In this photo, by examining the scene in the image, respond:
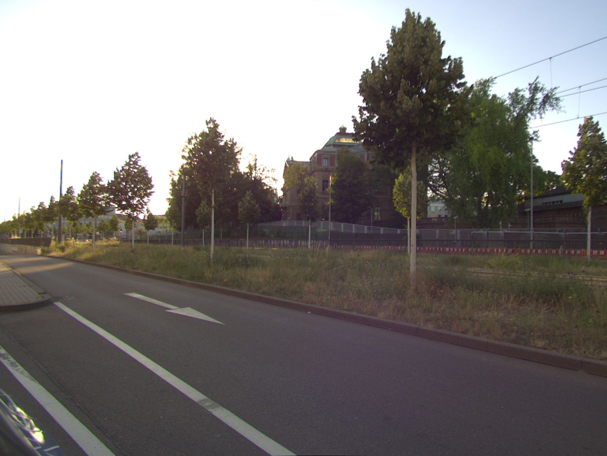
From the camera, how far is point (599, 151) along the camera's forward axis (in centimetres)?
1632

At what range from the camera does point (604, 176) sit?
54.3 feet

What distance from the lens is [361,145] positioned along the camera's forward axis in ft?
30.2

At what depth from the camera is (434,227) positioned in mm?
59178

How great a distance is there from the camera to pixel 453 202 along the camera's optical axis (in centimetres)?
4907

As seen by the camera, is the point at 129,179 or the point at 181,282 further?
the point at 129,179

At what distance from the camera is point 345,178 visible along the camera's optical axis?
62025 mm

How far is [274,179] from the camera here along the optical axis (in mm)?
70260

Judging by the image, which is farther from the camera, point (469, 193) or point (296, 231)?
point (296, 231)

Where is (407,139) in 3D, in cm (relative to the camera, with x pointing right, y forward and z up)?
(228, 813, 187)

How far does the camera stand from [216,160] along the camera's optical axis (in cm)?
1539

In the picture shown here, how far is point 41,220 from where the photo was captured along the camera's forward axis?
53.3 m

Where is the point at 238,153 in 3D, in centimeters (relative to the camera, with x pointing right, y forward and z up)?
(-271, 1593, 301)

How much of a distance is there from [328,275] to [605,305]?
603cm

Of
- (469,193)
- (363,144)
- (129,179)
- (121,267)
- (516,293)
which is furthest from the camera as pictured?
(469,193)

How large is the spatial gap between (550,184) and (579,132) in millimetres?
59273

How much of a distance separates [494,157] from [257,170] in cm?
4268

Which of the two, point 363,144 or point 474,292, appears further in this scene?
point 363,144

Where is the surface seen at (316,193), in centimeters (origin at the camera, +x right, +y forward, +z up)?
(111, 3206, 281)

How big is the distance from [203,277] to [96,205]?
23.4 meters

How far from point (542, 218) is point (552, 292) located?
55447 millimetres

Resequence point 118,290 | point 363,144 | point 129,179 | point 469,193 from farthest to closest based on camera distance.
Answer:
point 469,193
point 129,179
point 118,290
point 363,144

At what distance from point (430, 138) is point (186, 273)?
32.6ft
